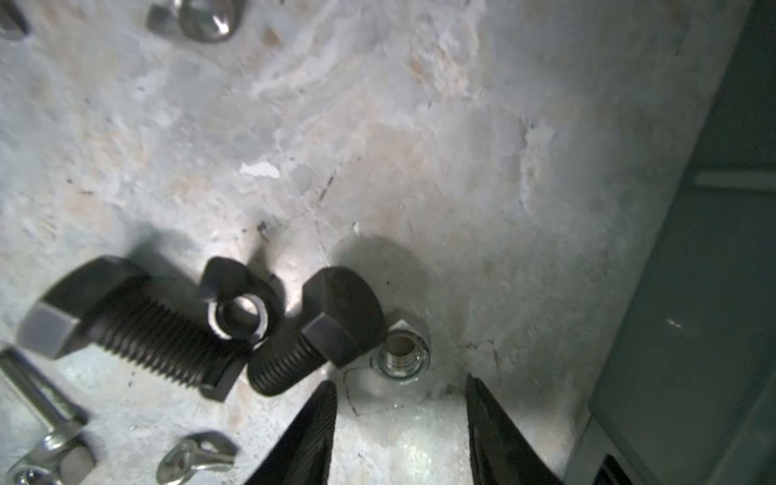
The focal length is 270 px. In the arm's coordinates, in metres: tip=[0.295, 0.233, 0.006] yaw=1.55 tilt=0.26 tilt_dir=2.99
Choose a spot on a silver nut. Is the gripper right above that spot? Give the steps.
Silver nut: at (400, 359)
Spot straight below the gripper: (392, 389)
Offset right in the image: about 0.002 m
Offset up in the image: about 0.013 m
Image right, in the arm's axes = (cos(yaw), sin(yaw)) = (cos(1.55), sin(1.55)) = (0.021, 1.000)
Image up, in the arm's axes = (-sin(yaw), cos(yaw)) = (-1.000, 0.021)
Move = offset right * image right + offset up * image up = 0.002 * (0.021, 1.000) + 0.013 * (-1.000, 0.021) = (-0.013, 0.002) m
Target = tip + move = (0.295, 0.233) + (-0.013, 0.002) = (0.282, 0.235) m
Length of the move = sqrt((-0.013)^2 + 0.002^2) = 0.013 m
Lined up (within 0.02 m)? 0.013 < 0.02, so yes
